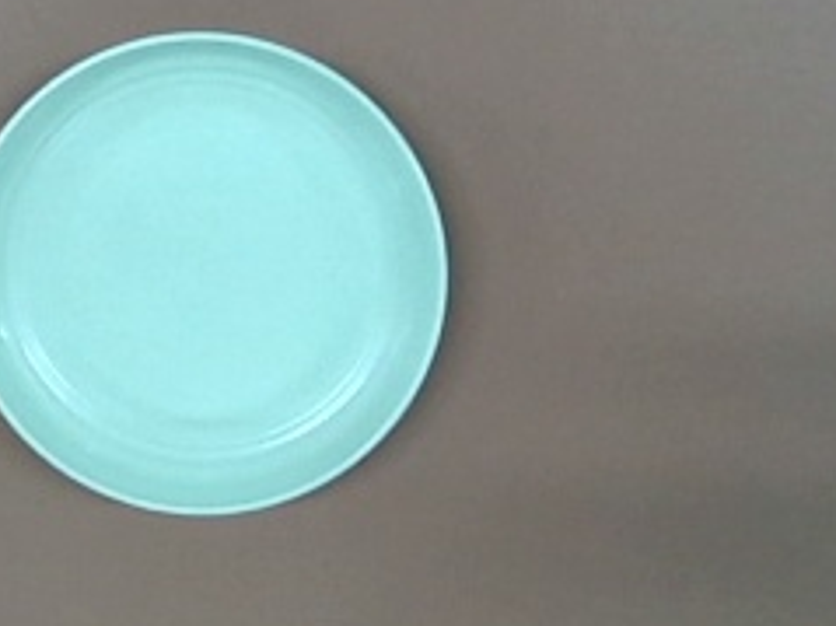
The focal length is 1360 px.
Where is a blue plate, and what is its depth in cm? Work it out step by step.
Location: (201, 243)
Edges: (201, 36), (201, 512)
Size in pixels = 512 − 36 = 476 px
True size ≈ 19.8 cm
Distance = focal length × true size ÷ size in pixels = 1360 × 19.8 ÷ 476 = 56.6 cm
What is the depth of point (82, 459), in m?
0.568
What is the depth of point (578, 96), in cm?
56.3
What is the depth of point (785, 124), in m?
0.563
